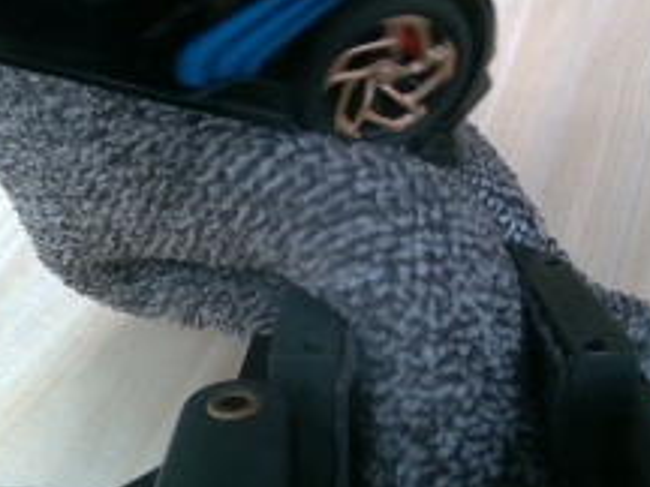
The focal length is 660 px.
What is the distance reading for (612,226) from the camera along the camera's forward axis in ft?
0.601

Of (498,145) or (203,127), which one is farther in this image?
(498,145)

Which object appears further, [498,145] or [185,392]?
[498,145]

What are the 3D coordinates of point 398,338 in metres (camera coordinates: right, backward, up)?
(0.009, -0.078, -0.011)

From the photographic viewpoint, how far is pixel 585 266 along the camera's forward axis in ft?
0.579

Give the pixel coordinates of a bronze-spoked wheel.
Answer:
(389, 67)

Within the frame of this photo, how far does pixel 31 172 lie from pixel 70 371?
0.266 feet

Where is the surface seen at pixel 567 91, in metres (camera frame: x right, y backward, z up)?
(0.080, -0.211, 0.050)

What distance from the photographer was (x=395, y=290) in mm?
79

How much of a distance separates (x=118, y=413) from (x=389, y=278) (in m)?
0.103

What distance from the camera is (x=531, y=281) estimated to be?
0.087m

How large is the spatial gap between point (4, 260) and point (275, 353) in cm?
13.2

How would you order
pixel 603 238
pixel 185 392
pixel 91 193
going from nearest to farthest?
1. pixel 91 193
2. pixel 185 392
3. pixel 603 238

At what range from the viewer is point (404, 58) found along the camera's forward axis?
3.00 inches

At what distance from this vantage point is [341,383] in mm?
74

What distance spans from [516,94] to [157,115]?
0.502ft

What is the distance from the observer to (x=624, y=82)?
0.698 ft

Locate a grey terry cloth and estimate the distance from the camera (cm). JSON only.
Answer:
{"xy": [329, 232], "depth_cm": 8.3}

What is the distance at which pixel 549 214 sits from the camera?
0.609 ft
